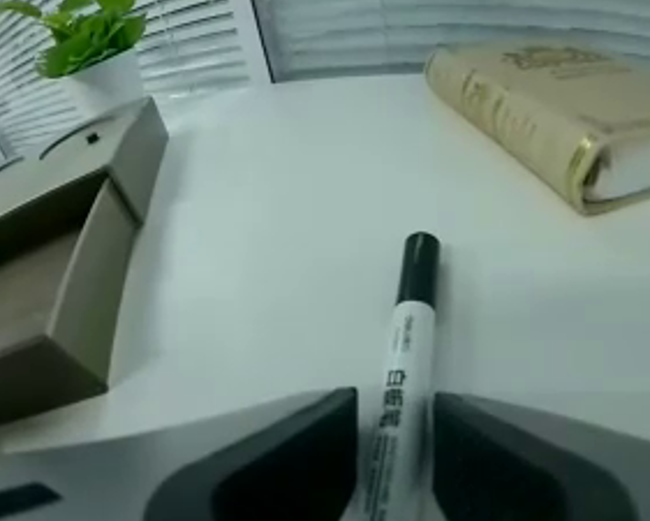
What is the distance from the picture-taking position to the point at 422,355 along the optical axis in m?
0.124

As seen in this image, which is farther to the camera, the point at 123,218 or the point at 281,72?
the point at 281,72

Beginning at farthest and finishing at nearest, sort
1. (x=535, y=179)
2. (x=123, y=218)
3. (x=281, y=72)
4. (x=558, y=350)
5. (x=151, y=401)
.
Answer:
(x=281, y=72) → (x=123, y=218) → (x=535, y=179) → (x=151, y=401) → (x=558, y=350)

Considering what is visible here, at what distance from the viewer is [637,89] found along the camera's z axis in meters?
0.154

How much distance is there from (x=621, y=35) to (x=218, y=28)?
51.0 centimetres

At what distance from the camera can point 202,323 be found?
0.167 meters

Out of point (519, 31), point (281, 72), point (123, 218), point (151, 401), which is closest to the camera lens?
point (151, 401)

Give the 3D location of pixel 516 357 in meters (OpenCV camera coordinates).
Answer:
(0.070, 0.038, 0.115)

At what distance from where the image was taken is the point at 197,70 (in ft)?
1.600

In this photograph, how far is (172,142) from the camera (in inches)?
14.36

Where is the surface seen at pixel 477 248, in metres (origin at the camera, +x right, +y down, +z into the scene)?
(0.073, -0.005, 0.157)

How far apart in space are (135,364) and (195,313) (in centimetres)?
3.7

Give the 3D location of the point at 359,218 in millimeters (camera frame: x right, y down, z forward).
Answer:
(19, -23, 194)

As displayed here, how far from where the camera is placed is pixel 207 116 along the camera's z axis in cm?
39.8

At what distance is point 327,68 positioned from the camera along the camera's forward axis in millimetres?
418

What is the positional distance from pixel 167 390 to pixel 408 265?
11.5cm

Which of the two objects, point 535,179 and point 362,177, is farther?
point 362,177

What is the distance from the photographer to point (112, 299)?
0.602ft

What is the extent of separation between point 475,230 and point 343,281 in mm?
72

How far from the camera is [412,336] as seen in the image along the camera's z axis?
0.395 feet

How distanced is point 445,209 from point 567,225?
0.223 feet

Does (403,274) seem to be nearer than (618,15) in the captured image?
Yes

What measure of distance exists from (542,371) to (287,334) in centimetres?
10.2
